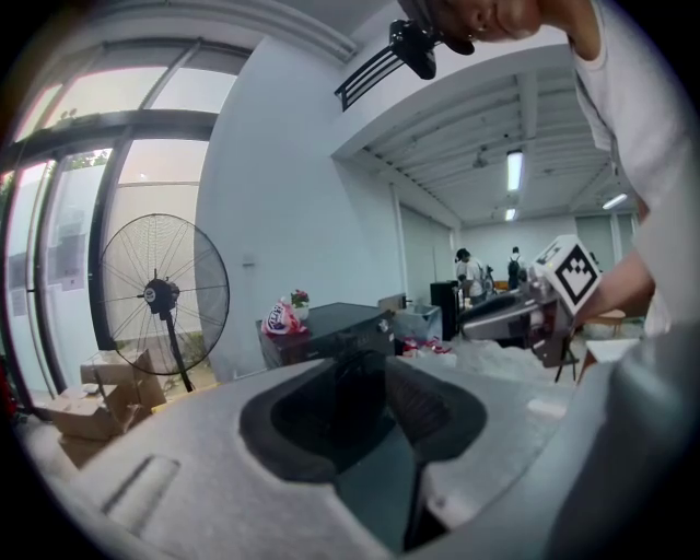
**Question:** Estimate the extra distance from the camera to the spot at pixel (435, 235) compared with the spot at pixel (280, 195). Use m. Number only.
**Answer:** 2.17

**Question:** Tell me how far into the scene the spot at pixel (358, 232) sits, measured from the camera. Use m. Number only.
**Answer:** 1.71

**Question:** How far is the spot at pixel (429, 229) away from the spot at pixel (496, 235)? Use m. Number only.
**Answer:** 2.34

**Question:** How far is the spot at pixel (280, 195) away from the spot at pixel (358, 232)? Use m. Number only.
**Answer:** 0.85

